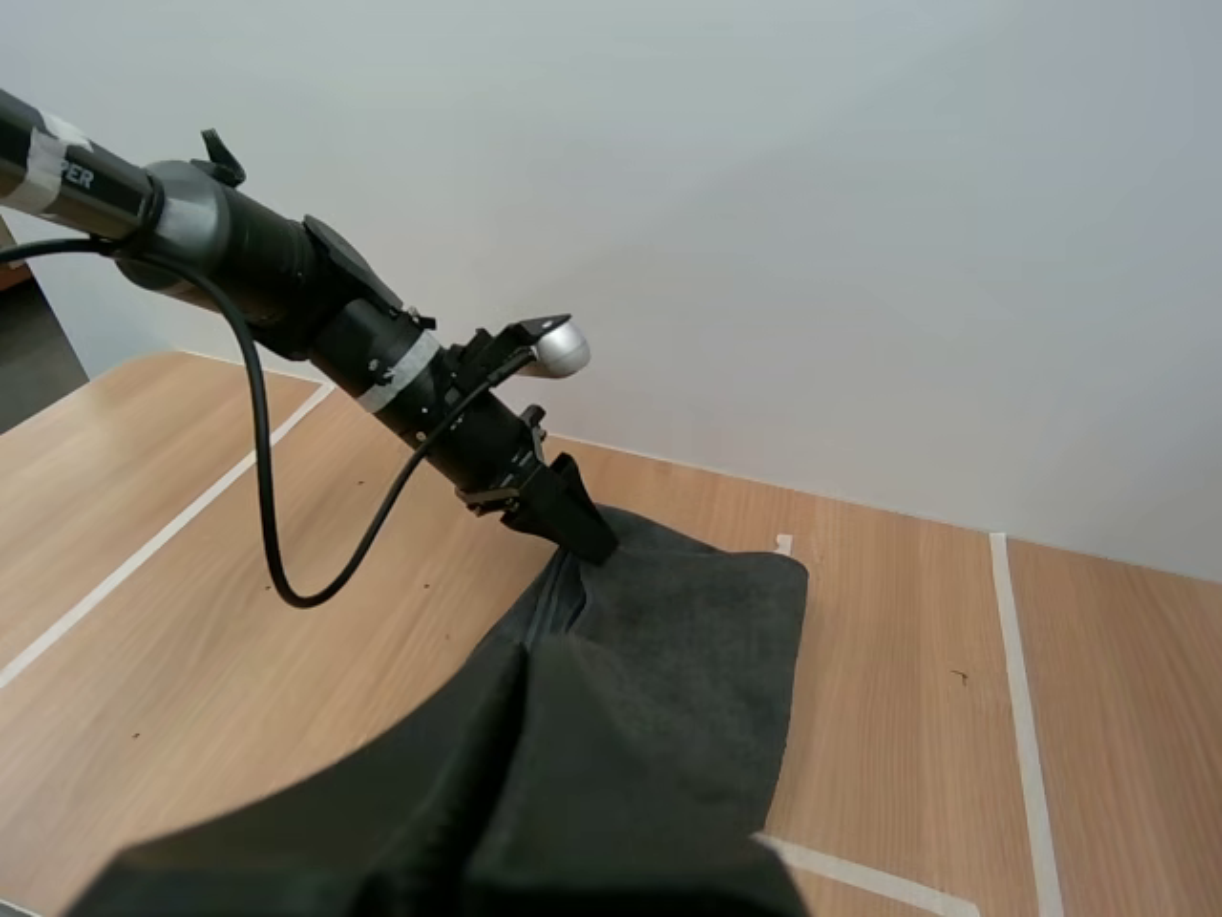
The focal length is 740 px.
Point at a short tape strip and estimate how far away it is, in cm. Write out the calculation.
Location: (422, 352)
Opposite edges: (365, 409), (434, 340)
Span in pixels = √((434 - 365)² + (409 - 340)²) = 98 px
True span ≈ 5.2 cm
Distance = focal length · true span / span in pixels = 740 · 5.2 / 98 = 39.3 cm
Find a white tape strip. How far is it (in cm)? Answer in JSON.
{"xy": [1020, 692], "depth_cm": 47.4}
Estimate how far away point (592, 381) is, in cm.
62.2
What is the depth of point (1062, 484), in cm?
54.9
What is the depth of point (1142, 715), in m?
0.46
